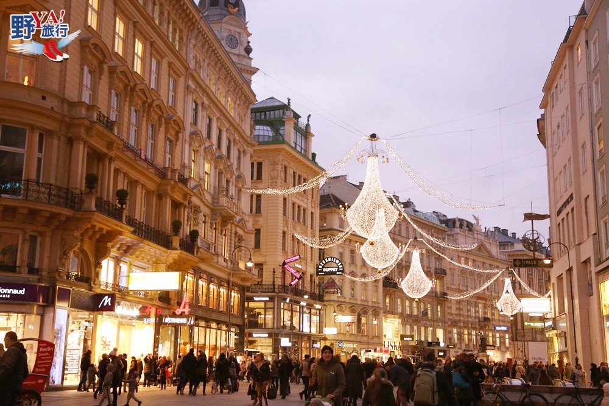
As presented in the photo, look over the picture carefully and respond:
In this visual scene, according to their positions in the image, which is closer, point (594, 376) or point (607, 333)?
point (594, 376)

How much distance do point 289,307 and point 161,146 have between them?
102ft

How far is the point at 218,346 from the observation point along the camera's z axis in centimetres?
4909

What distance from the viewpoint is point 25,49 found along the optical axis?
26.8 m

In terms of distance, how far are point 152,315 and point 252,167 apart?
109ft

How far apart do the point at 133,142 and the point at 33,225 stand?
9.05 m

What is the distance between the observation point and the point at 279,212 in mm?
66812

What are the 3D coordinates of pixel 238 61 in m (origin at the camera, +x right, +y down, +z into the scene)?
(-5.63, -12.03, 63.03)

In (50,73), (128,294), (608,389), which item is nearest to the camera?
(608,389)

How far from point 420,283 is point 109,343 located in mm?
49890

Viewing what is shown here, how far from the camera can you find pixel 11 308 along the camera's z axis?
26.2m

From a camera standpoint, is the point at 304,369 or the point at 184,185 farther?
the point at 184,185

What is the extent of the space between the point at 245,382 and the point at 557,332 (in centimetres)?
2140

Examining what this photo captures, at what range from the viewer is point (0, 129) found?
86.7ft

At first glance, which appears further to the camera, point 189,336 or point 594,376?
point 189,336

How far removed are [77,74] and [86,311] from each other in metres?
9.42

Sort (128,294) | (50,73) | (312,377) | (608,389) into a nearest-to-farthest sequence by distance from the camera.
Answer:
(608,389), (312,377), (50,73), (128,294)

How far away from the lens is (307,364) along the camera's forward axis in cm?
3147

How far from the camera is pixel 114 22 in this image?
107 ft

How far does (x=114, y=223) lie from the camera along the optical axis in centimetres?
2944

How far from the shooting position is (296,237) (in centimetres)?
6825

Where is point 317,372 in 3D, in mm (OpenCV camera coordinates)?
(228, 2962, 12906)

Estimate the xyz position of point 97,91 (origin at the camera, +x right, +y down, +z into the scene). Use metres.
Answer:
(-8.60, -4.66, 30.80)
